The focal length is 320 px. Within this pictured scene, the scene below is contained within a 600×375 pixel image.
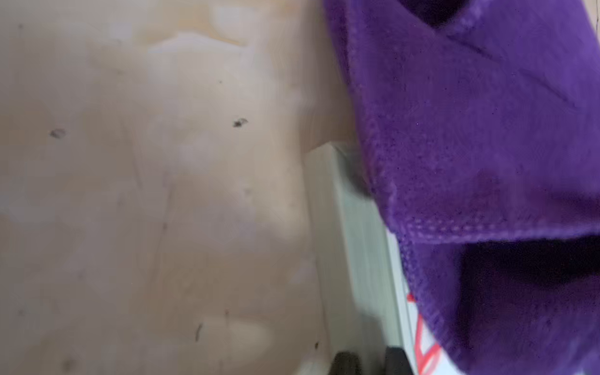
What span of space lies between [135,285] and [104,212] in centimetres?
1.7

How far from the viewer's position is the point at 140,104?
9.1 centimetres

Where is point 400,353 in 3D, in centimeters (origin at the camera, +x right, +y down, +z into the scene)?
(2.9, 4.4, 8.6)

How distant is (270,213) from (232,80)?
38 mm

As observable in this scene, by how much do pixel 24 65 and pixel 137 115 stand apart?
0.02m

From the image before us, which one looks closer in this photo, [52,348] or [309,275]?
[52,348]

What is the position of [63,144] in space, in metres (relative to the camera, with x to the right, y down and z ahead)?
(-0.051, -0.009, 0.083)

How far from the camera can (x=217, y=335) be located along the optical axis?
0.09 meters

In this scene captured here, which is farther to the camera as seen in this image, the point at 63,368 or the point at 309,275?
the point at 309,275

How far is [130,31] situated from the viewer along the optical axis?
92 millimetres

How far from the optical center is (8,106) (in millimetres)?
80

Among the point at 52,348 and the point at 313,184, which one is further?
the point at 313,184

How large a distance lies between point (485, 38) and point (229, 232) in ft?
0.31

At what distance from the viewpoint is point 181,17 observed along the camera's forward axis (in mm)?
97

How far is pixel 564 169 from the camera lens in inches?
3.49

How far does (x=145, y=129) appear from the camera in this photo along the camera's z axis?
9.0 centimetres

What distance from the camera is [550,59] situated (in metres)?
0.09
